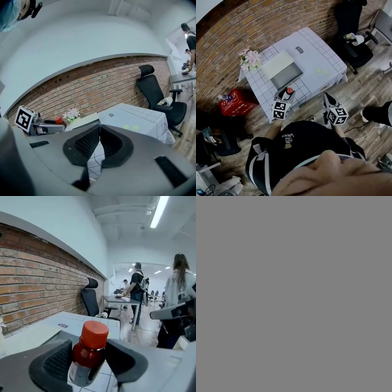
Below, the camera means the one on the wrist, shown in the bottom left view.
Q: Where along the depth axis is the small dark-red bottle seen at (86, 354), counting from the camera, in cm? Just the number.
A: 7.6
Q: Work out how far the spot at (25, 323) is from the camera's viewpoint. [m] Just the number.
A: 0.352
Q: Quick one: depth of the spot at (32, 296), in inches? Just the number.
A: 17.1
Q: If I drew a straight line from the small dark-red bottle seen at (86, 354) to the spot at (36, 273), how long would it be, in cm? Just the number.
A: 65.2
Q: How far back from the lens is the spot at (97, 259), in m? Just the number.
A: 1.557
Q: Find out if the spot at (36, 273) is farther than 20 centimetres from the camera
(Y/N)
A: Y
